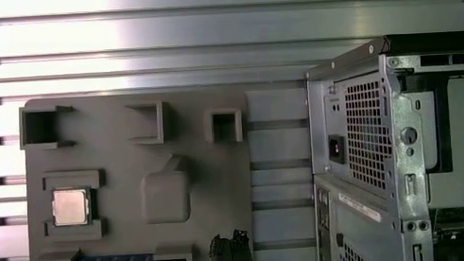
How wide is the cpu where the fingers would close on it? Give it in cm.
3.5 centimetres
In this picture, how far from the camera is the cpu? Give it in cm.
35.1 centimetres
